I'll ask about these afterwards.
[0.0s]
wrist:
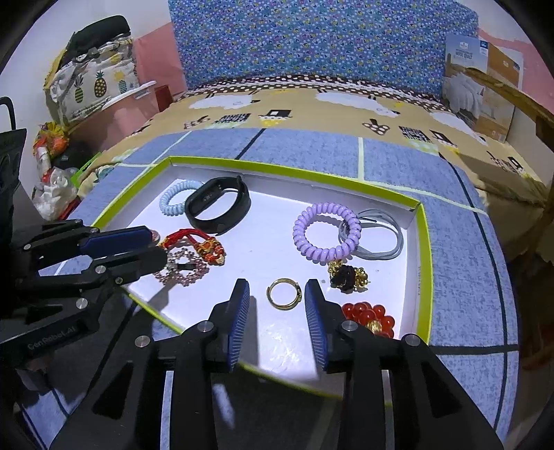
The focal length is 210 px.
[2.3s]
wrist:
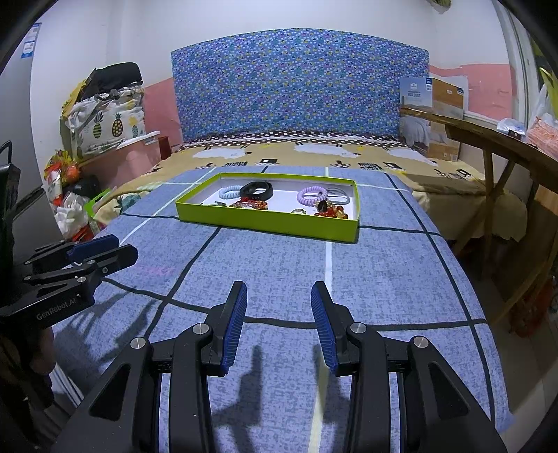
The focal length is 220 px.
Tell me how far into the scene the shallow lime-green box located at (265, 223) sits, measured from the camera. 285 mm.
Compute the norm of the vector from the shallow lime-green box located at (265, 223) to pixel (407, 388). 252 mm.
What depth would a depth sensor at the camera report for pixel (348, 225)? 252 mm.
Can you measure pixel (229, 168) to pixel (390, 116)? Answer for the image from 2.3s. 1363 mm.
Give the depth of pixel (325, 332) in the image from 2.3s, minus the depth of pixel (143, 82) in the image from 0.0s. -980 mm.
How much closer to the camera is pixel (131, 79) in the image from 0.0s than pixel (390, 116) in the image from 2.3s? 565 mm.
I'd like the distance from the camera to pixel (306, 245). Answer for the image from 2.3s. 265 mm.
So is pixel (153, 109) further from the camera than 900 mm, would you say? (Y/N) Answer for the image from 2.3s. Y.
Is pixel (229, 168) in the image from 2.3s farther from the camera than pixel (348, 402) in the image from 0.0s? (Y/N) Y.
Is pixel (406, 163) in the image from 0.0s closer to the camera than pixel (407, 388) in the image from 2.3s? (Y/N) N.
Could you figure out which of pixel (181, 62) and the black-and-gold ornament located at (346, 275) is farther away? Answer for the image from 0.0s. Pixel (181, 62).
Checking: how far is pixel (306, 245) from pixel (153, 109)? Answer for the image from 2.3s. 1814 mm.
